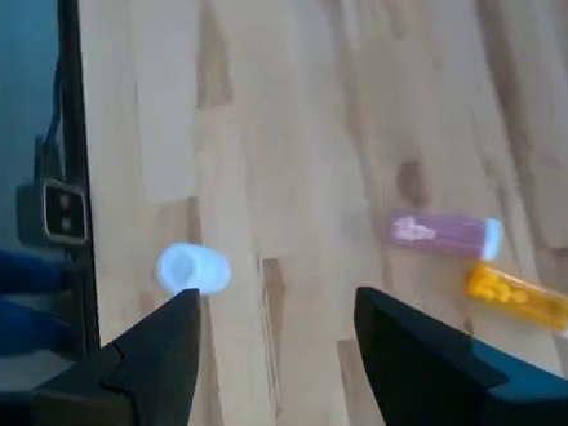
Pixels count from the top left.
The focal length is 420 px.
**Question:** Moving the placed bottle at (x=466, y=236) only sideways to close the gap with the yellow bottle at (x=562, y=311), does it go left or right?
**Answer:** right

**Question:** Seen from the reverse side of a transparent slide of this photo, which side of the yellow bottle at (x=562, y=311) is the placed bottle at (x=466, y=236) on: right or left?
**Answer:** right

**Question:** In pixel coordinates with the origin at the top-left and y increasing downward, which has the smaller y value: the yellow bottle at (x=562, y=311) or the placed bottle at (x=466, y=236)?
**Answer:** the placed bottle

